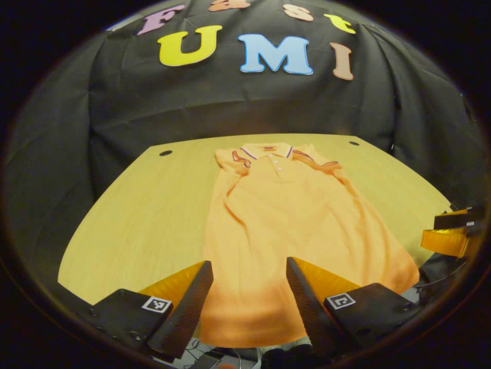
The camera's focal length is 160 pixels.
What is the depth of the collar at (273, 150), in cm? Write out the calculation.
Actual size ≈ 17.0 cm
Edge pixels: (243, 151), (291, 150)
Size in pixels = √((291 − 243)² + (151 − 150)²) = 48 px
Distance = focal length × actual size / size in pixels = 160 × 17.0 / 48 = 56.7 cm
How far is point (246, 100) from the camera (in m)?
0.690
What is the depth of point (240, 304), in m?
0.152
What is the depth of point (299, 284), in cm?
9.8
